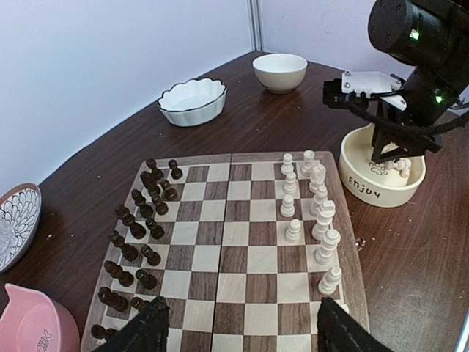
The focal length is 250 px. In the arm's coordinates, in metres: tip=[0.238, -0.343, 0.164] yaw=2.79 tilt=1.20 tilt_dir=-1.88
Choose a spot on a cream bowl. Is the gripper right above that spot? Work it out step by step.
Cream bowl: pixel (282, 75)
Where the gripper would land: (259, 345)
Offset right in the picture ≈ 0.069 m
Offset up in the picture ≈ 0.437 m
Picture right, in the arm's axes = (cos(yaw), sin(yaw)) = (cos(2.79), sin(2.79)) = (-0.939, 0.344)
Picture up, in the arm's axes = (-sin(yaw), cos(yaw)) = (-0.344, -0.939)
Move = offset right × picture right + offset up × picture up = 0.069 × (-0.939, 0.344) + 0.437 × (-0.344, -0.939) = (-0.215, -0.387) m
Goal = tip + move = (0.238, -0.343) + (-0.215, -0.387) = (0.023, -0.730) m
Length of the move = √((-0.215)² + (-0.387)²) = 0.443 m
Lined up (within 0.02 m)? 0.443 ≥ 0.02, so no
